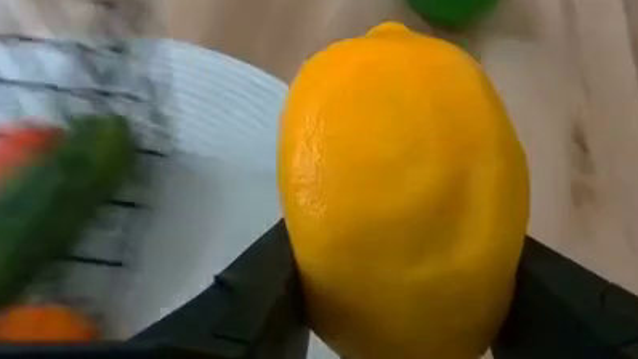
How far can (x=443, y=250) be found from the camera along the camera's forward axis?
3.01 inches

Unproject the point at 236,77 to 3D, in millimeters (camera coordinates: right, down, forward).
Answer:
(-45, -57, 289)

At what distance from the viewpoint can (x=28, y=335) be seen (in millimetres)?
199

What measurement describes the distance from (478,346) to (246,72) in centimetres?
23.3

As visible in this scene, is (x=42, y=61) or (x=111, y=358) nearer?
(x=111, y=358)

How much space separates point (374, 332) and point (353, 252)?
1.5 cm

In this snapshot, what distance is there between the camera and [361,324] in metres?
0.08

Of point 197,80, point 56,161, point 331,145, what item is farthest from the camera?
point 197,80

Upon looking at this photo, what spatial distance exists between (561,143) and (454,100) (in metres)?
0.21

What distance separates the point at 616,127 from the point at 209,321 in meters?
0.27

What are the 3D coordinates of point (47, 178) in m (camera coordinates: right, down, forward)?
(-0.113, -0.001, 0.225)

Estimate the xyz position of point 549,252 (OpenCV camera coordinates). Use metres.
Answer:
(0.039, 0.012, 0.085)

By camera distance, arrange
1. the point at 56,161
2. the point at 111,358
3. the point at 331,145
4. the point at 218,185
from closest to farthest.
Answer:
1. the point at 111,358
2. the point at 331,145
3. the point at 56,161
4. the point at 218,185

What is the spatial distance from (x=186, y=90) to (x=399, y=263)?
0.23 meters

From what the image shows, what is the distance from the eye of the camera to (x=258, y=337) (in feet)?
0.21

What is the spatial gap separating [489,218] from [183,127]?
222 mm

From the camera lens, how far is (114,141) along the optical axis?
233 mm

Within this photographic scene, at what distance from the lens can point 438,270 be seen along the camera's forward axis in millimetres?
77

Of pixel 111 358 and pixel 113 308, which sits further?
pixel 113 308

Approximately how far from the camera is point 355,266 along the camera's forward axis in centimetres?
7.9

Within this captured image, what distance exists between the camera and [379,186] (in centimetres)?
7.6

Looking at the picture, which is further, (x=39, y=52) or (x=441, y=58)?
(x=39, y=52)

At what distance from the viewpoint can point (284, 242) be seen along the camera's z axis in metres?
0.09
